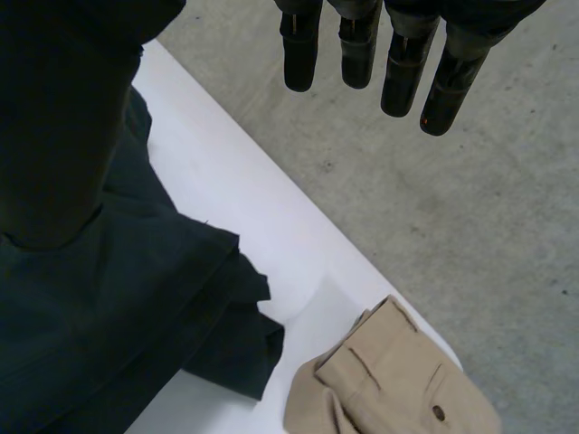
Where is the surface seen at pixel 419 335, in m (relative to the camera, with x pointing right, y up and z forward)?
(0.166, -0.152, 0.442)

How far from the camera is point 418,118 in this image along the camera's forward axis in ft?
2.020

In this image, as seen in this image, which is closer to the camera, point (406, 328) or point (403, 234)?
point (406, 328)

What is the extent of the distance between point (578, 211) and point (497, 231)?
0.115m

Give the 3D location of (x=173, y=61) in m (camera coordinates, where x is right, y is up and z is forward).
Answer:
(-0.248, 0.336, 0.777)

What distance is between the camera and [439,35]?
57.6 cm

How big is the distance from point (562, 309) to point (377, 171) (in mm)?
379

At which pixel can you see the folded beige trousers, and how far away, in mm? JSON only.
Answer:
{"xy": [398, 381], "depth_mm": 368}

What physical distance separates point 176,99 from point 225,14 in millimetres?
233

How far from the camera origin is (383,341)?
0.395m

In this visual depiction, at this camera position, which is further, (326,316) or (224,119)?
(224,119)

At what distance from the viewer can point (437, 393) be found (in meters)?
0.397

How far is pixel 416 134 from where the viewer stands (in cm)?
62.2

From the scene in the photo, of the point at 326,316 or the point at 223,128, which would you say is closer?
the point at 326,316

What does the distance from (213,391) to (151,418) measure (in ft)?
0.178

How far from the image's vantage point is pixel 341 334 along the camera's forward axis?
453mm

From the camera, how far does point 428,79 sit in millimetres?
596

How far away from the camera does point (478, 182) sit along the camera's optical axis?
0.597 meters
